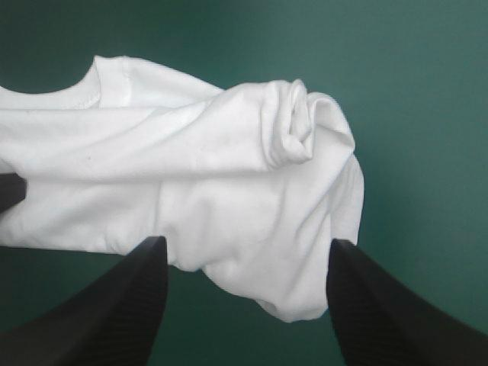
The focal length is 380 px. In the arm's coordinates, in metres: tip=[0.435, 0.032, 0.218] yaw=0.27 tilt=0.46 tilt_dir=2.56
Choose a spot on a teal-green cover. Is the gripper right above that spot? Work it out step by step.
Teal-green cover: pixel (412, 76)
Going straight down, the gripper lands at: (297, 219)
Gap right in the image ≈ 0.061 m
Gap up in the image ≈ 0.087 m
Image right, in the arm's axes = (cos(yaw), sin(yaw)) = (cos(0.27), sin(0.27)) = (0.964, 0.267)
Image up, in the arm's axes = (-sin(yaw), cos(yaw)) = (-0.267, 0.964)
Move = gap right * image right + gap up * image up = 0.061 * (0.964, 0.267) + 0.087 * (-0.267, 0.964) = (0.036, 0.100) m
New position = tip + move = (0.435, 0.032) + (0.036, 0.100) = (0.471, 0.132) m
Distance to move = sqrt(0.036^2 + 0.100^2) = 0.106 m
Lined up (within 0.02 m)? 0.106 >= 0.02, so no
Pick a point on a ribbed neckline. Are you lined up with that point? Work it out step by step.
Ribbed neckline: pixel (88, 95)
Going straight down, the gripper lands at: (297, 219)
Gap right in the image ≈ -0.171 m
Gap up in the image ≈ 0.080 m
Image right, in the arm's axes = (cos(yaw), sin(yaw)) = (cos(0.27), sin(0.27)) = (0.964, 0.267)
Image up, in the arm's axes = (-sin(yaw), cos(yaw)) = (-0.267, 0.964)
Move = gap right * image right + gap up * image up = -0.171 * (0.964, 0.267) + 0.080 * (-0.267, 0.964) = (-0.186, 0.031) m
New position = tip + move = (0.435, 0.032) + (-0.186, 0.031) = (0.249, 0.063) m
Distance to move = sqrt((-0.186)^2 + 0.031^2) = 0.189 m
Lined up (within 0.02 m)? 0.189 >= 0.02, so no
